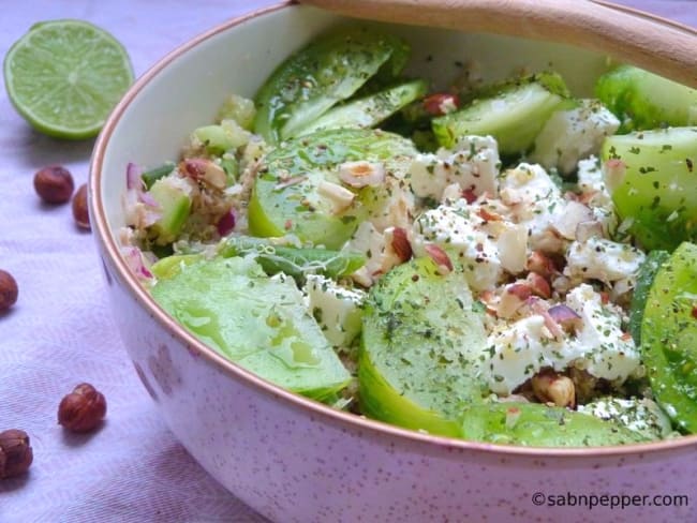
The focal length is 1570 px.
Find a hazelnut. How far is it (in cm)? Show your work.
Position in the image: (82, 408)
Edges: (63, 426), (100, 392)
Size in pixels = sqrt((100 - 63)**2 + (426 - 392)**2) = 50 px
Actual size ~ 1.5 cm
Depth = focal length * actual size / size in pixels = 1570 * 1.5 / 50 = 47.1 cm
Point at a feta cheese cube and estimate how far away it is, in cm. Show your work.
Position in the image: (457, 168)
Edges: (410, 180), (498, 158)
Size in pixels = sqrt((498 - 410)**2 + (180 - 158)**2) = 91 px
Actual size ~ 2.7 cm
Depth = focal length * actual size / size in pixels = 1570 * 2.7 / 91 = 46.6 cm
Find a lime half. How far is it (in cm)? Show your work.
Position in the image: (67, 77)
Edges: (5, 80), (132, 74)
Size in pixels = sqrt((132 - 5)**2 + (80 - 74)**2) = 127 px
Actual size ~ 4.8 cm
Depth = focal length * actual size / size in pixels = 1570 * 4.8 / 127 = 59.3 cm
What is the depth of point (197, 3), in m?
0.685
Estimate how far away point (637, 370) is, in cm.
42.2
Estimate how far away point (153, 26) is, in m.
0.666
